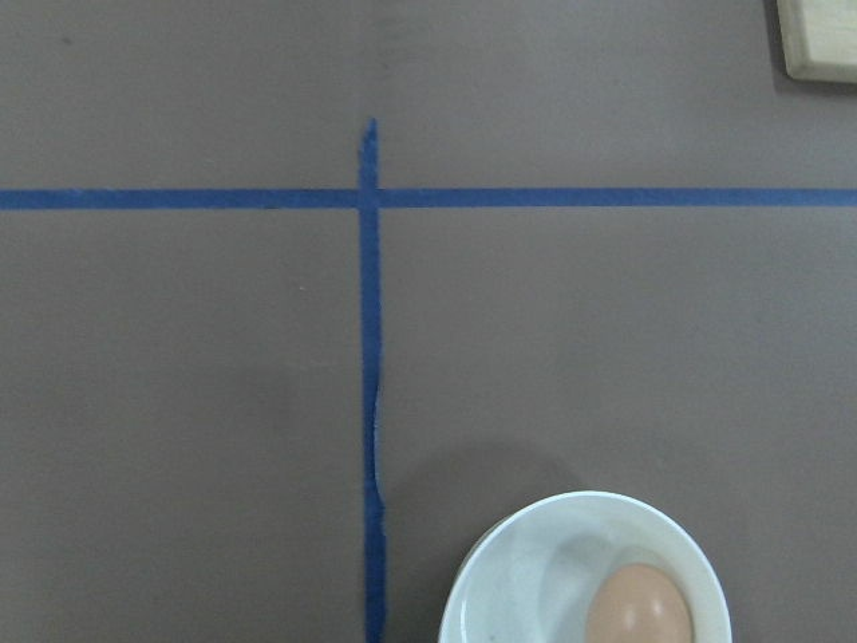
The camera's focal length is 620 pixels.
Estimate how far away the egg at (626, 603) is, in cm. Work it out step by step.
True span ≈ 4.0 cm
Edge pixels: (591, 603), (684, 603)
Span in pixels = 684 - 591 = 93 px
Depth = focal length * true span / span in pixels = 620 * 4.0 / 93 = 26.7 cm
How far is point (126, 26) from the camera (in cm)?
30.1
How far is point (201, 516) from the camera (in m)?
0.274
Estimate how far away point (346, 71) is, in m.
0.313
